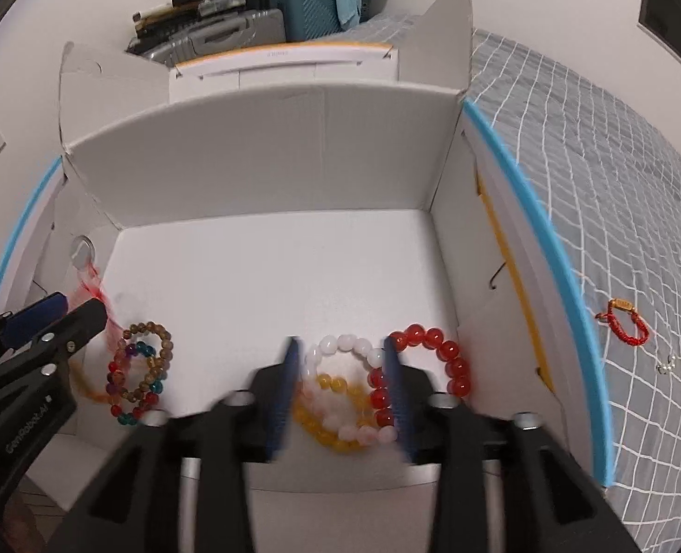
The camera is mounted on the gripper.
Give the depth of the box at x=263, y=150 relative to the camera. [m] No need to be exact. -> About 0.19 m.
